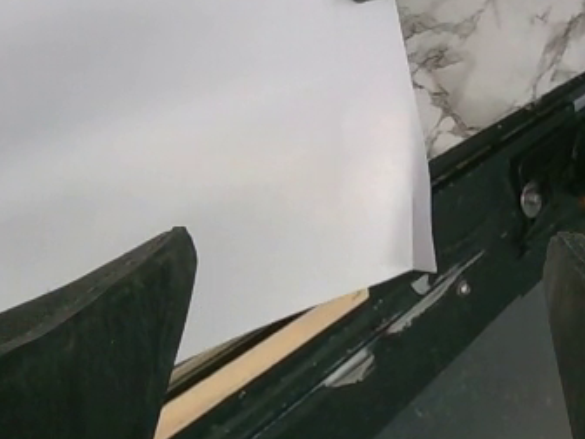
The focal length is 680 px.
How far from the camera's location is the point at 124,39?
290 mm

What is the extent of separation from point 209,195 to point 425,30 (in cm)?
18.4

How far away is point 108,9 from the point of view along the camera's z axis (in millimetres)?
284

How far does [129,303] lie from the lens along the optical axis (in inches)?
4.71

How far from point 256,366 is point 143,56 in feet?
0.50

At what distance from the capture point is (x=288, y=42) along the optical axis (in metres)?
0.33

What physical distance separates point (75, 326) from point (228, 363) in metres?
0.24

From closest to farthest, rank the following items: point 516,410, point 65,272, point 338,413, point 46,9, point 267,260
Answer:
point 46,9, point 65,272, point 267,260, point 338,413, point 516,410

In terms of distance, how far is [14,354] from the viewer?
0.295 feet

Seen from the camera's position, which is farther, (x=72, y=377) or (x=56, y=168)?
(x=56, y=168)

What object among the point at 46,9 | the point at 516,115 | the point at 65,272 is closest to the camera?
the point at 46,9

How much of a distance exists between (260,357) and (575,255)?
0.24 meters

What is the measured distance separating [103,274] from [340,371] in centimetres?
30.2

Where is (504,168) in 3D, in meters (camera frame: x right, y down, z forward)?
(0.158, -0.038, 0.493)

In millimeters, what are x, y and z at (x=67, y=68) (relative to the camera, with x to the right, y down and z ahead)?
(-87, -60, 280)

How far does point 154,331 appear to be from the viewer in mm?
131

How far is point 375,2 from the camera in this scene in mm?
335

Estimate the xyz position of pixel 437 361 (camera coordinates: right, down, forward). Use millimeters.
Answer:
(101, 98, 470)

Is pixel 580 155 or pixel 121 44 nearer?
pixel 121 44

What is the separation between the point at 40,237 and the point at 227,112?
94 millimetres

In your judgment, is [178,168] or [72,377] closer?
[72,377]

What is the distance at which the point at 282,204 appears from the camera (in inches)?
13.50

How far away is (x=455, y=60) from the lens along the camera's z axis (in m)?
0.44
